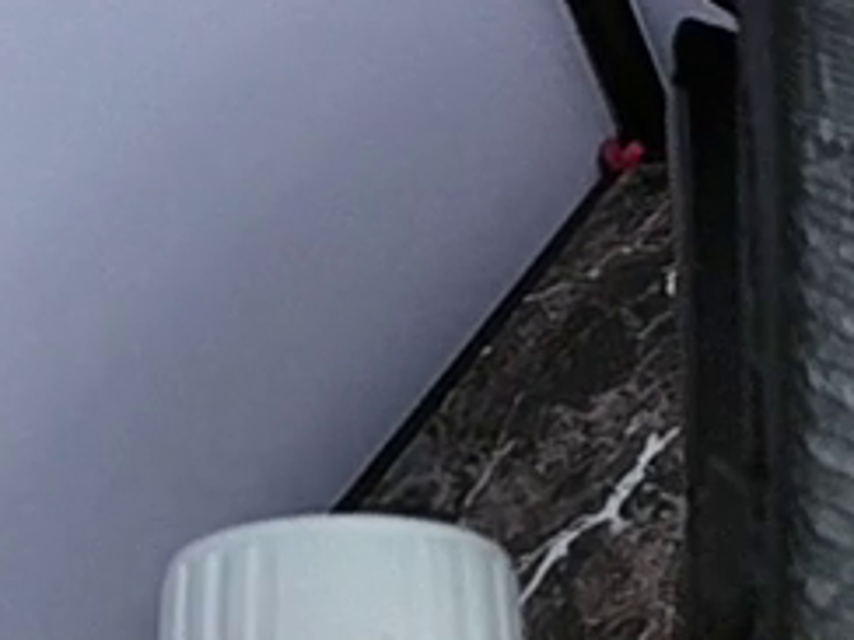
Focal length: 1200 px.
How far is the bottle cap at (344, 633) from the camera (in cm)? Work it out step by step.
Real size ≈ 2.6 cm
Edges: (162, 633), (519, 633)
Size in pixels = 519 − 162 = 357 px
Distance = focal length × real size / size in pixels = 1200 × 2.6 / 357 = 8.7 cm
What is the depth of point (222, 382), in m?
0.626
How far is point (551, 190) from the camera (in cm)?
78.7
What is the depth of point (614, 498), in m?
0.558
